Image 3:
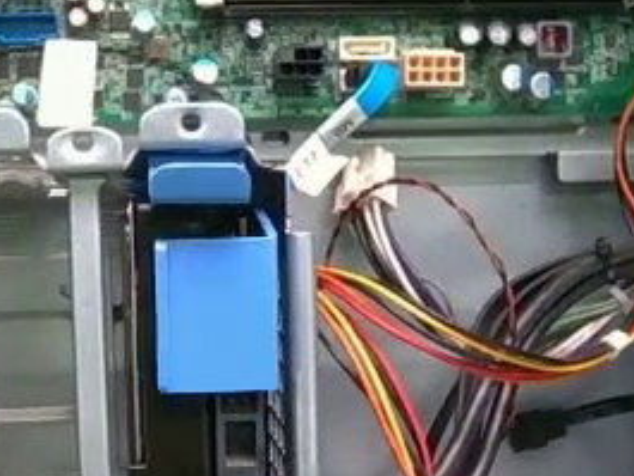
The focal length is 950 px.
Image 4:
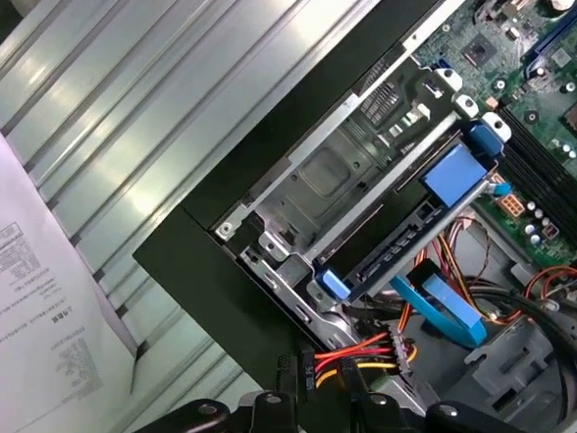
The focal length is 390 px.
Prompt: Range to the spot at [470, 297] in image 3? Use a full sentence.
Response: The camera depth at the spot at [470, 297] in image 3 is 32.4 centimeters.

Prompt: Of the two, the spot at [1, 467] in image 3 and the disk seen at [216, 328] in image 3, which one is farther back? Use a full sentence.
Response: Comparing the disk seen at [216, 328] in image 3 and the spot at [1, 467] in image 3, the more distant object is the spot at [1, 467] in image 3.

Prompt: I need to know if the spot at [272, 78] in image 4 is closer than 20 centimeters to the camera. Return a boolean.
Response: False

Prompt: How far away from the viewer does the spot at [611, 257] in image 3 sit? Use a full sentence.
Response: The depth of the spot at [611, 257] in image 3 is 28.0 centimeters.

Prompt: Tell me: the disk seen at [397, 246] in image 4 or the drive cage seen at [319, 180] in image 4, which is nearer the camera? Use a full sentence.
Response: In the comparison between the disk seen at [397, 246] in image 4 and the drive cage seen at [319, 180] in image 4, the closer to the camera is the disk.

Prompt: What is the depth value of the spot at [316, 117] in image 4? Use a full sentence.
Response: The camera's distance to the spot at [316, 117] in image 4 comes out to 18.3 centimeters.

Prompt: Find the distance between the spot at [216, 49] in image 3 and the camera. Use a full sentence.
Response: The estimated depth of the spot at [216, 49] in image 3 from the camera is 29.6 centimeters.

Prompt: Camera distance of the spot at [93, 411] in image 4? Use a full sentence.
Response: The z-distance from the camera to the spot at [93, 411] in image 4 is 36.6 centimeters.

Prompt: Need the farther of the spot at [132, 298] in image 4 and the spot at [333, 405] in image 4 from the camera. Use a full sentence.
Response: Of the spot at [132, 298] in image 4 and the spot at [333, 405] in image 4, the more distant from the viewpoint is the spot at [132, 298] in image 4.

